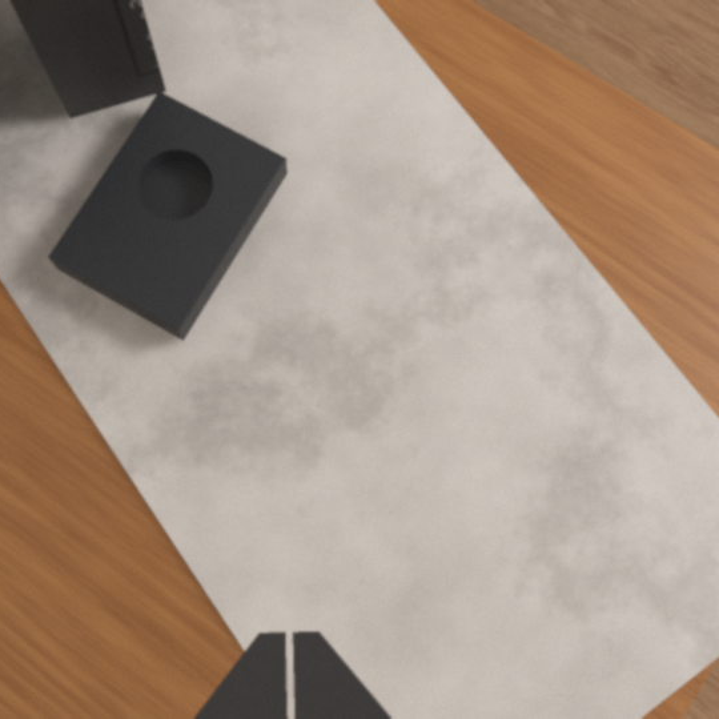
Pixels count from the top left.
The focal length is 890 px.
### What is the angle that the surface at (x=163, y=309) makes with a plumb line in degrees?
90°.

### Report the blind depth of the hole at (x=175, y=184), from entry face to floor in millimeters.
10mm.

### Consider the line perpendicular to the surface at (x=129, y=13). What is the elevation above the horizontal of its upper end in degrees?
0°.

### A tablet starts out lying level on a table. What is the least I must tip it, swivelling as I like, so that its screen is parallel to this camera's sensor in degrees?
14°.

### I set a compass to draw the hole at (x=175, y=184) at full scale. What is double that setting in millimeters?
32mm.

